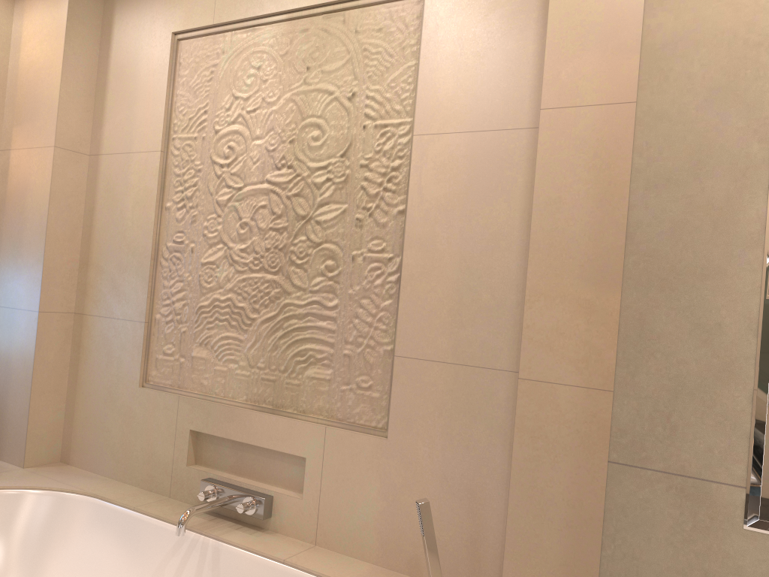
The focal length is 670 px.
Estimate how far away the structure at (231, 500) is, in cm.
207.4
